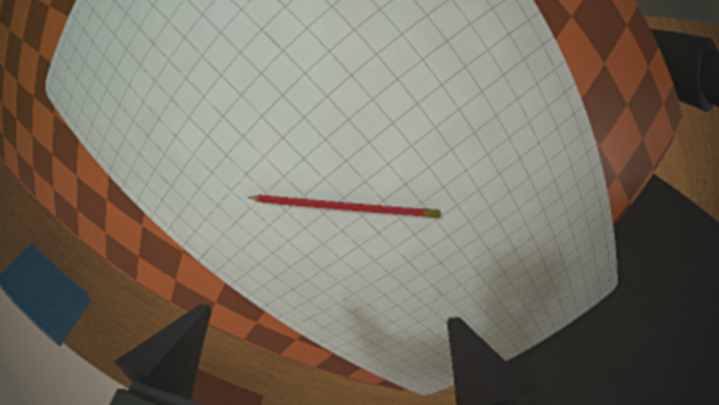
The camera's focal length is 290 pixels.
Query: Work out how much the end effector should move sideways and vertically to point at pixel (123, 99).
Result: In the wrist camera view, aligning the jaws with pixel (123, 99) takes a move of 7.0 in left and 3.6 in up.
Query: State whether pixel (388, 15) appears left or right of the gripper.
Result: In the photo, pixel (388, 15) is found to the right of the gripper.
Query: Determine if the end effector, advanced 2 in along its pointing direction, would still be short of the pencil. Reply YES or NO.
Result: YES
Query: In the wrist-mounted camera's picture, how far above or below the tool's aim does pixel (388, 15) appear?
Result: On the wrist cam picture, pixel (388, 15) is away from where the fingers aim, vertically, by 5.1 in up.
